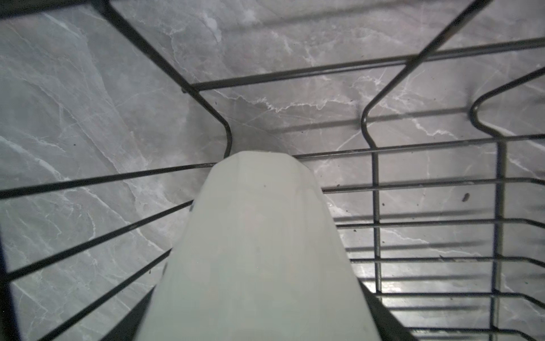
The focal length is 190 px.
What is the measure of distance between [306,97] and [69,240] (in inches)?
10.39

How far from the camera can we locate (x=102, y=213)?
0.607 ft

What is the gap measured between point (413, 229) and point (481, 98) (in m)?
0.101

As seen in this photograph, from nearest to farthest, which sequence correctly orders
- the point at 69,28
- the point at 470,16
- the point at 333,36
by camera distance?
the point at 470,16 < the point at 333,36 < the point at 69,28

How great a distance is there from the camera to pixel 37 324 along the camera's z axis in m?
0.205

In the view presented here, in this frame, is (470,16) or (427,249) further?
(427,249)

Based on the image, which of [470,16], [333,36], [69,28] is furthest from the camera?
[69,28]

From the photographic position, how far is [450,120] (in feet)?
0.481

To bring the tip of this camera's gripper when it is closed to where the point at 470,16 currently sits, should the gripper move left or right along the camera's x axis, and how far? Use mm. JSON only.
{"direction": "right", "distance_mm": 69}

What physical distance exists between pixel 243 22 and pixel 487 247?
0.260 meters

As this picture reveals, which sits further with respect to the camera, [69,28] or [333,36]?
[69,28]

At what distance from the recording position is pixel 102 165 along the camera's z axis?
18.0cm

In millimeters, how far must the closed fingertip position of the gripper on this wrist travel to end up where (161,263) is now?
135

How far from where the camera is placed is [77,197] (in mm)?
186

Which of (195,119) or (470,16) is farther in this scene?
(195,119)

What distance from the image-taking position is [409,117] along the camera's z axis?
0.150 m

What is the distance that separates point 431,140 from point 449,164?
2.2 centimetres

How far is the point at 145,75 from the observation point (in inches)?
6.63

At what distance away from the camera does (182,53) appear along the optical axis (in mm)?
163

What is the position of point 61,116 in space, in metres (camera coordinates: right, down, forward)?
(-0.190, -0.050, 0.180)

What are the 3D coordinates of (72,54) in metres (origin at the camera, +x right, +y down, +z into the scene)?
(-0.172, -0.101, 0.173)

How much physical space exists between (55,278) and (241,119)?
248 mm

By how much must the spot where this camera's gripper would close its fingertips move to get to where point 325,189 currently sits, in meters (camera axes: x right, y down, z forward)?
(0.054, -0.037, 0.066)

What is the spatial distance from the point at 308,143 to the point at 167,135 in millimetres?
124

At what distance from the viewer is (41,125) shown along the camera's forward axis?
18.3cm

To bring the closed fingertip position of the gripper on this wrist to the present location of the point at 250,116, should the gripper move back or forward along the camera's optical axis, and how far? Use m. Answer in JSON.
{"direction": "forward", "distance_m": 0.068}

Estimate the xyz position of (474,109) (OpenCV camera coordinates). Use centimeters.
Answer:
(15.8, -4.4, 14.0)
